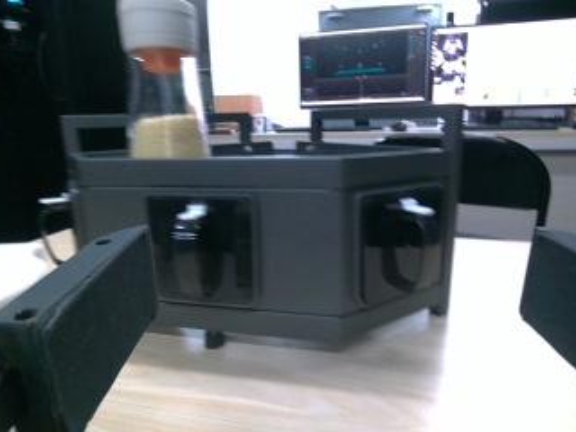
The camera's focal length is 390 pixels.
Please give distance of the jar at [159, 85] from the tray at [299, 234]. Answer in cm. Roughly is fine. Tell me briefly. Estimated: 16 cm.
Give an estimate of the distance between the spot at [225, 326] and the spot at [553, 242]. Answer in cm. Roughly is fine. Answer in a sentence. I get 24 cm.
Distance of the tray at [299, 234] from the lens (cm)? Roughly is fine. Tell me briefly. Maybe 26 cm.
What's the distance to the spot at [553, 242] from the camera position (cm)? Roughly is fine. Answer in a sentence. The camera is 9 cm from the spot at [553, 242].
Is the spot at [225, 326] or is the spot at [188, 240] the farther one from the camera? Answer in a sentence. The spot at [225, 326], it's more distant.
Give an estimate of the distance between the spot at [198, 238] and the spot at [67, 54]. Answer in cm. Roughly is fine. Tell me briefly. Roughly 158 cm in a straight line.
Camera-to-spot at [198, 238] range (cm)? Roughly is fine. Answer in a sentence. It's about 25 cm away.
